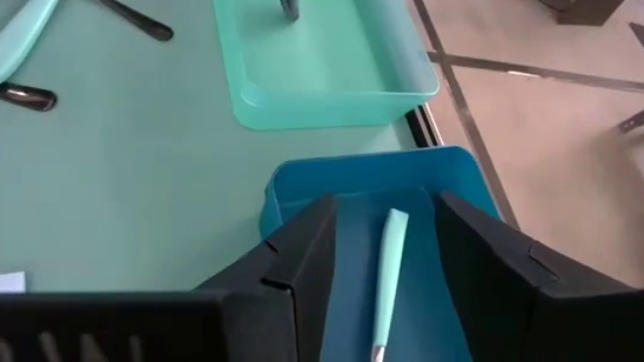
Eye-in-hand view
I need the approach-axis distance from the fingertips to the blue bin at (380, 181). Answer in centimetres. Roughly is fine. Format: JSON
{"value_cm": 21}

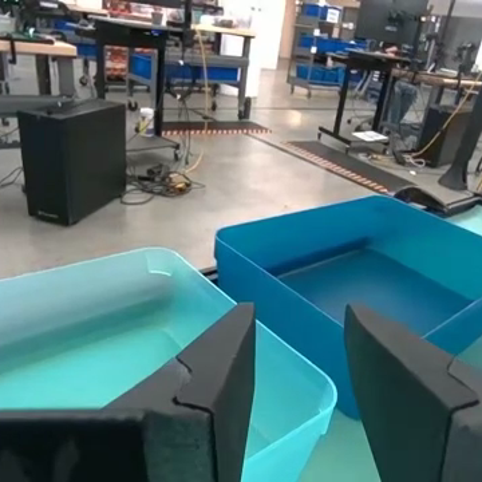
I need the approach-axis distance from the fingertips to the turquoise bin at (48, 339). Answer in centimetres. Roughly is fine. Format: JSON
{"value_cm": 17}

